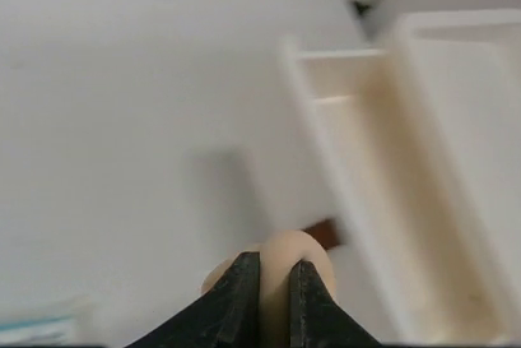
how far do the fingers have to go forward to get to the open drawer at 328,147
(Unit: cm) 15.5 centimetres from the fingertips.
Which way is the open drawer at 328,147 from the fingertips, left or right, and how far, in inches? Maybe 1.0 inches to the right.
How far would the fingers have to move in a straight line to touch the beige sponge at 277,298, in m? roughly 0.013 metres
